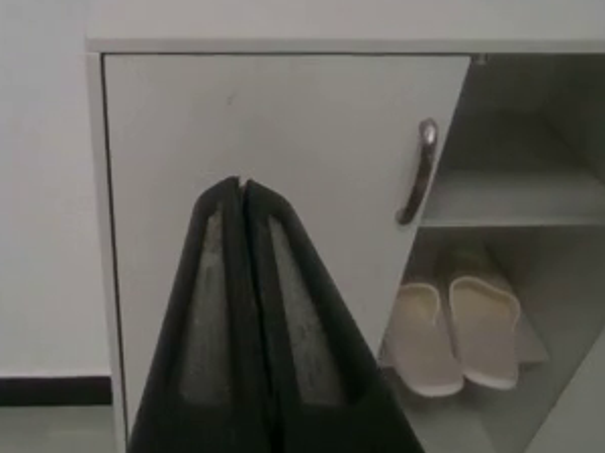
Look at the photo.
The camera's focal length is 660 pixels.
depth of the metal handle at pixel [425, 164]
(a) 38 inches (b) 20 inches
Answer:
(b)
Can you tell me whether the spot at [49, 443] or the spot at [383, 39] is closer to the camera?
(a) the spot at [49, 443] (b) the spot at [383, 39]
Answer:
(b)
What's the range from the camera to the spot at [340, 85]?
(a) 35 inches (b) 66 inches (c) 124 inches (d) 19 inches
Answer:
(d)
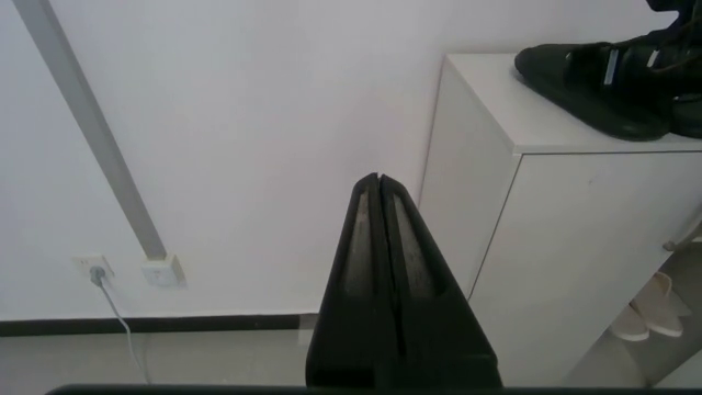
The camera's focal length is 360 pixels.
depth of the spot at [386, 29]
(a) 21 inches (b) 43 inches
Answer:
(a)
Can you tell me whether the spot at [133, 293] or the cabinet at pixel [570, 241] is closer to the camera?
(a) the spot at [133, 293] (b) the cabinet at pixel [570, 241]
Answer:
(b)
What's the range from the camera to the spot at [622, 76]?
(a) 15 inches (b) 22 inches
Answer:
(a)
